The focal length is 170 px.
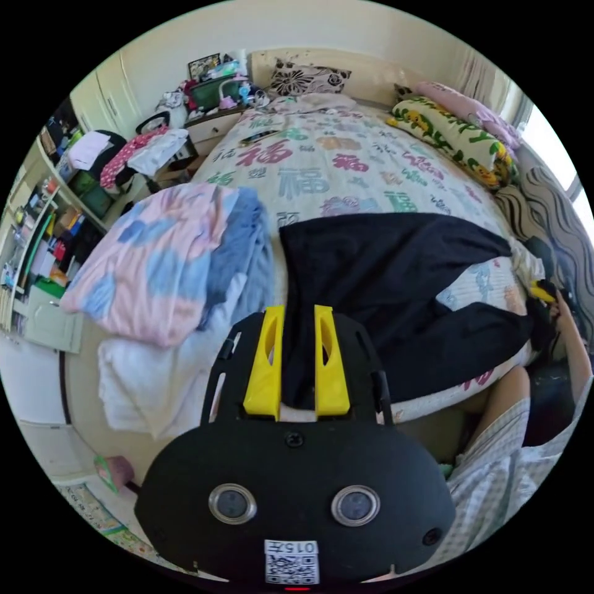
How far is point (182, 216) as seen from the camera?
0.179 meters

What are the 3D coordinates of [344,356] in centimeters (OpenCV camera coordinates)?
(2.2, 2.6, 8.2)

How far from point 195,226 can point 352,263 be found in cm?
26.4

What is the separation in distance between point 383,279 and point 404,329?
98mm

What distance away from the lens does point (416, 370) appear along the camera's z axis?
252mm

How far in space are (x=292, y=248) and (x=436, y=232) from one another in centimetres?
36.3

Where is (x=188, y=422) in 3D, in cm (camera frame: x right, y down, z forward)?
(-13.7, 14.6, 15.4)

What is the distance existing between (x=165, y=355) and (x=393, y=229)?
1.540 ft

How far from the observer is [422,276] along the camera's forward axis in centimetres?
29.4

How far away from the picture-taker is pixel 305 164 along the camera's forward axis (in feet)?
1.426

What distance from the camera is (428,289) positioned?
287 millimetres

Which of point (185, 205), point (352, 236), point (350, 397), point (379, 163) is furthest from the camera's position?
point (379, 163)

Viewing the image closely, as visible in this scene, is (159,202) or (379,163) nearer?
(159,202)

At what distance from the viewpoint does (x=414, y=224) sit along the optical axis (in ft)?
1.125

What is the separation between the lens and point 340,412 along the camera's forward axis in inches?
2.36

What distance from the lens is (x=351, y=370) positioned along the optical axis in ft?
0.245

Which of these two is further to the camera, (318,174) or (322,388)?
(318,174)

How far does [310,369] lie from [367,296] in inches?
6.10

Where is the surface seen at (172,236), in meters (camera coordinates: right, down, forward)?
(-0.152, -0.079, 0.164)

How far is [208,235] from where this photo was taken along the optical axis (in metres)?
0.194

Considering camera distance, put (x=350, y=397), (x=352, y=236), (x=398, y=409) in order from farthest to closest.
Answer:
(x=352, y=236) → (x=398, y=409) → (x=350, y=397)

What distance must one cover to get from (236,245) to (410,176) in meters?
0.631
